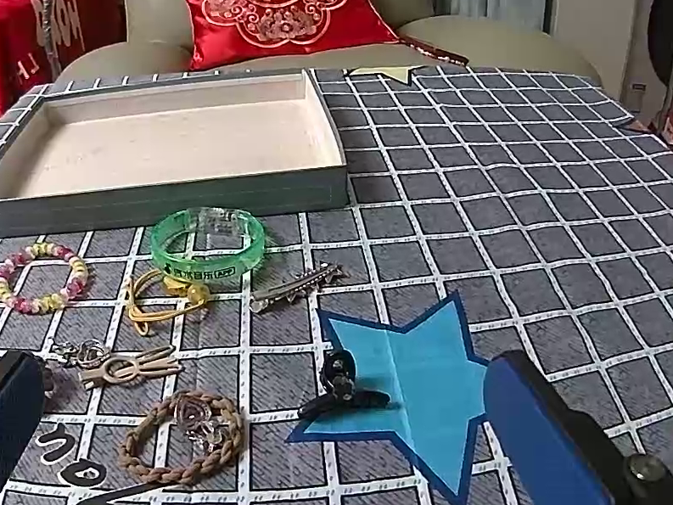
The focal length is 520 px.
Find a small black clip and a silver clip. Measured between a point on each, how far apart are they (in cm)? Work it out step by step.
Small black clip: pixel (339, 369), depth: about 24.0 cm
Silver clip: pixel (325, 273), depth: about 31.8 cm
Offset in the image plane: about 3.7 cm
Depth offset = 31.8 - 24.0 = 7.8 cm
Distance = sqrt(offset in the image plane^2 + depth offset^2) = sqrt(3.7^2 + 7.8^2) = 8.6 cm
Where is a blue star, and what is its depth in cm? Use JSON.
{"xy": [429, 369], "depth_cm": 25.5}
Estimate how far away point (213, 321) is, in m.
0.296
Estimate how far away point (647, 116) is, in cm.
139.7
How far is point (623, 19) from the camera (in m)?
1.023
